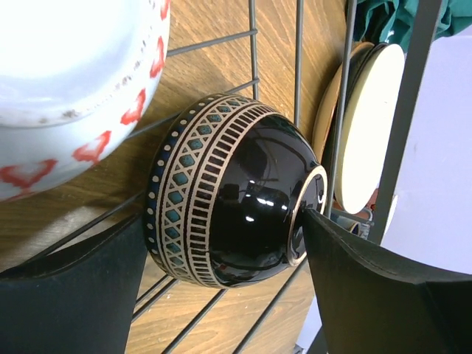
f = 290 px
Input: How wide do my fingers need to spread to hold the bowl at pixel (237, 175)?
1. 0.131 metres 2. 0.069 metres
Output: 2
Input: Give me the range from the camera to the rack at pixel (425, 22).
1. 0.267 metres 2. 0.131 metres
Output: 2
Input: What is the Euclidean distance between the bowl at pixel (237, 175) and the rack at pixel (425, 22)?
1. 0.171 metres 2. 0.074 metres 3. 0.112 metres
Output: 3
